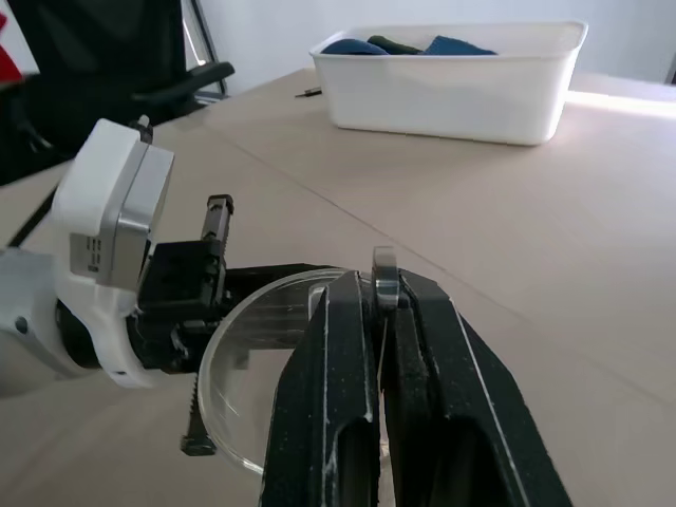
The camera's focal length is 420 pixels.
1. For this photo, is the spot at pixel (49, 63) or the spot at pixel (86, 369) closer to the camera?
The spot at pixel (86, 369), it seems.
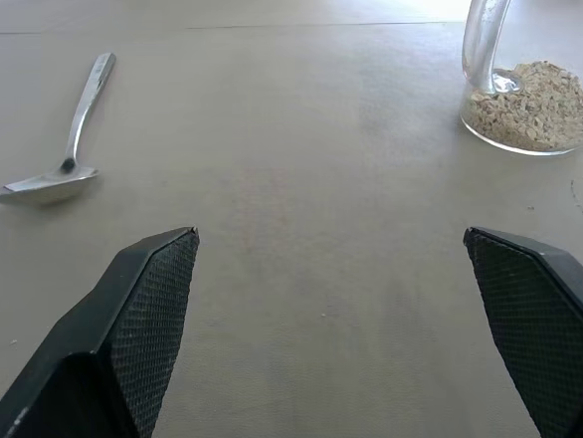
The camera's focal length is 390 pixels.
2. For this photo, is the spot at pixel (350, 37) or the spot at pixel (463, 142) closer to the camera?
The spot at pixel (463, 142), it seems.
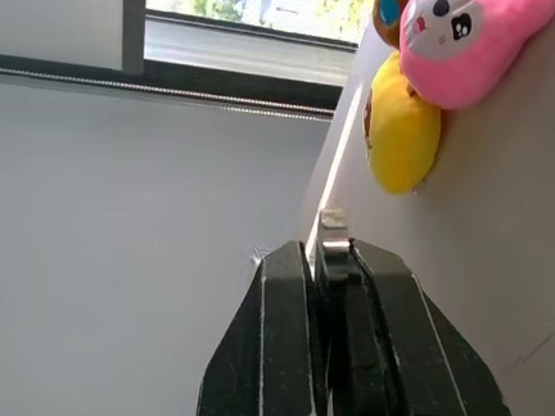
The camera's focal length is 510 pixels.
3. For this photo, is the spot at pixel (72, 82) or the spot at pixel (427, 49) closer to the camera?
The spot at pixel (427, 49), it seems.
